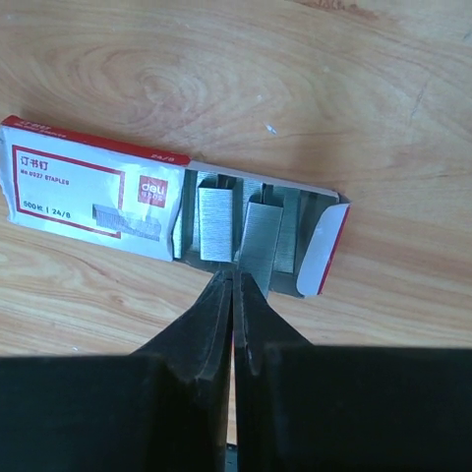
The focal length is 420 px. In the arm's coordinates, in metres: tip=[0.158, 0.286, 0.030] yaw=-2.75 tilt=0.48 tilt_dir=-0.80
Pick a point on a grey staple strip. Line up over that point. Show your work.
Grey staple strip: pixel (264, 215)
Going straight down, the gripper lands at: (227, 259)
Offset right in the image ≈ 0.016 m
Offset up in the image ≈ 0.025 m
Image right, in the arm's axes = (cos(yaw), sin(yaw)) = (cos(-2.75), sin(-2.75)) = (-0.924, -0.382)
Image up, in the arm's axes = (-sin(yaw), cos(yaw)) = (0.382, -0.924)
Move = offset right × image right + offset up × image up = 0.016 × (-0.924, -0.382) + 0.025 × (0.382, -0.924) = (-0.005, -0.029) m
Target = tip + move = (0.158, 0.286) + (-0.005, -0.029) = (0.153, 0.257) m
Distance to move = √((-0.005)² + (-0.029)²) = 0.029 m
Already lined up (within 0.02 m)? 0.029 ≥ 0.02, so no
